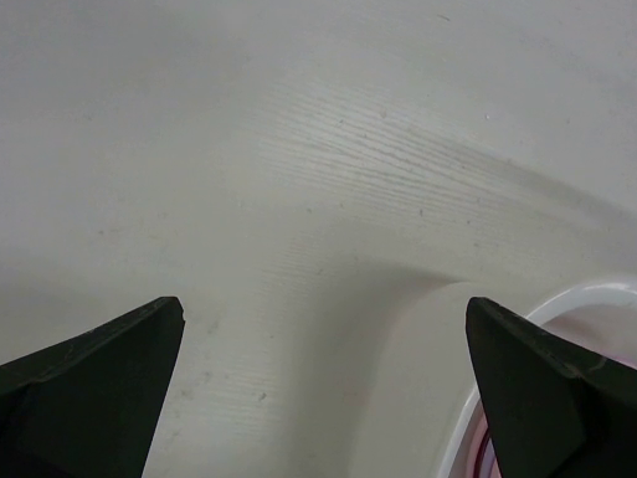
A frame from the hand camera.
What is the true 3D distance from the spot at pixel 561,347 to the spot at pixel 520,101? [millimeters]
about 337 millimetres
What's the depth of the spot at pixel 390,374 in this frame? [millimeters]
about 369 millimetres
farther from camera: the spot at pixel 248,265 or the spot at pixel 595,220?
the spot at pixel 595,220
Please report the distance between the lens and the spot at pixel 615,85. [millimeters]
about 408 millimetres
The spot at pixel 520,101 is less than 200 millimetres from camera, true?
no
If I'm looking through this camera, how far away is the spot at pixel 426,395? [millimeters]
about 287 millimetres
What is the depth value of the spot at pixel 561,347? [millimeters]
about 97 millimetres
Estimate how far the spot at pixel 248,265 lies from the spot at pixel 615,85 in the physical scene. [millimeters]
about 349 millimetres
